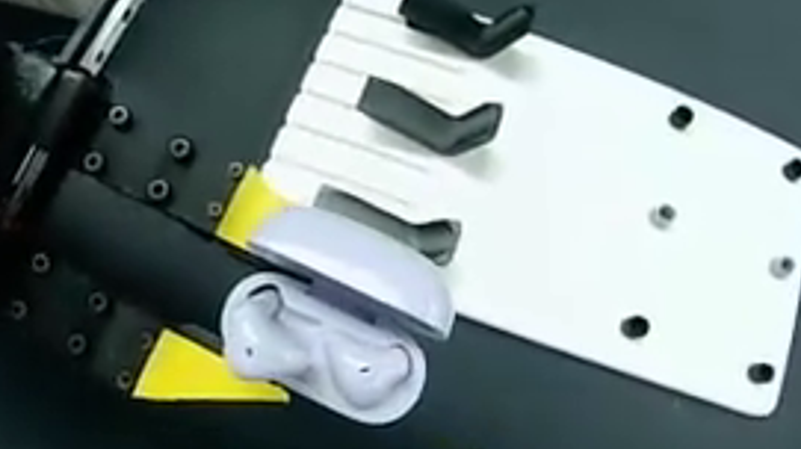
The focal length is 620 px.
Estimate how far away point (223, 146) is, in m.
0.328
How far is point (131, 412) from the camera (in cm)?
29.6
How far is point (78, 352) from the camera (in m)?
0.145
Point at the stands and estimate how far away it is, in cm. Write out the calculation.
Pixel: (430, 119)
Edges: (356, 104), (494, 135)
Span in pixels = √((494 - 356)² + (135 - 104)²) = 141 px
Physical span ≈ 6.7 cm
Depth = focal length · physical span / span in pixels = 620 · 6.7 / 141 = 29.5 cm
